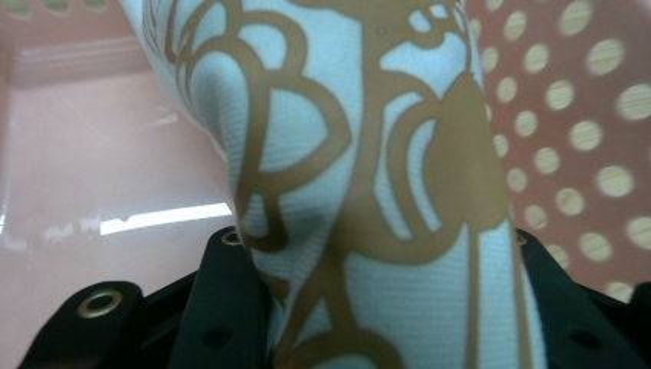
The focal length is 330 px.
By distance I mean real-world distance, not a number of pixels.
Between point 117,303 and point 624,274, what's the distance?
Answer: 13.0 centimeters
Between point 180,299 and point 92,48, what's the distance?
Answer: 14.4 centimeters
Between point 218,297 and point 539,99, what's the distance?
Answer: 11.5 centimeters
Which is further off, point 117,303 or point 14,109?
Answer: point 14,109
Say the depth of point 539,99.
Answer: 11.0 centimeters
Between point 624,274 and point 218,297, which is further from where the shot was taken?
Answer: point 624,274
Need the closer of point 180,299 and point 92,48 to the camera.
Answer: point 180,299
